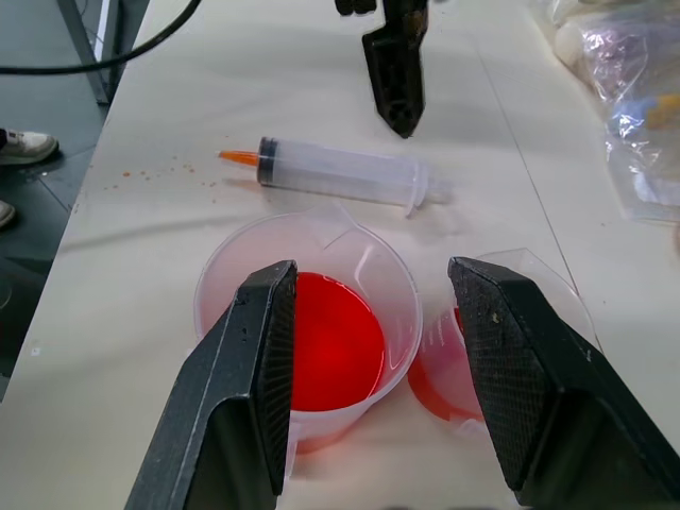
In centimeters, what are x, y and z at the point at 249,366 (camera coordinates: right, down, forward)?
(-1.3, 1.7, 6.3)

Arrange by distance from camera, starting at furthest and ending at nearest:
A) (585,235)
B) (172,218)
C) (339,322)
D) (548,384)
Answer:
1. (585,235)
2. (172,218)
3. (339,322)
4. (548,384)

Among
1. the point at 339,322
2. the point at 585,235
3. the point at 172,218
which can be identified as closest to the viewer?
the point at 339,322

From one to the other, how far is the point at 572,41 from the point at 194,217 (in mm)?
479

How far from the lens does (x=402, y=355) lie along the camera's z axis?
0.192 meters

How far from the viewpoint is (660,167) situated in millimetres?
415

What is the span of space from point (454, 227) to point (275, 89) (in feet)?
0.689

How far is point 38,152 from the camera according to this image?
119.6 cm

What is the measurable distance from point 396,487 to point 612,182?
0.359m

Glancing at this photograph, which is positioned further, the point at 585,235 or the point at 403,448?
the point at 585,235

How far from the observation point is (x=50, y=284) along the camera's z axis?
0.261 meters

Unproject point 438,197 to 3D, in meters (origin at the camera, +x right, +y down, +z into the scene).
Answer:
(0.088, -0.048, 0.355)

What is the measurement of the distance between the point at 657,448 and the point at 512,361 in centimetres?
2.1

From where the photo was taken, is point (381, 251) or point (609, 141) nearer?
point (381, 251)

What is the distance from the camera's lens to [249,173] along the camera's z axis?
334mm

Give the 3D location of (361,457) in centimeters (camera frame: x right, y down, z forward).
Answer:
(1.6, 11.4, 23.3)

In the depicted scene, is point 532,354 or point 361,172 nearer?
point 532,354

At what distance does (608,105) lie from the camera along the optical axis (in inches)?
17.72

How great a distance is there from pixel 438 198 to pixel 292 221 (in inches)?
7.52

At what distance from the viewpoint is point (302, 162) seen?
0.311 metres

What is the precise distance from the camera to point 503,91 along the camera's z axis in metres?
0.460

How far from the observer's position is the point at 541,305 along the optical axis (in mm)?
71
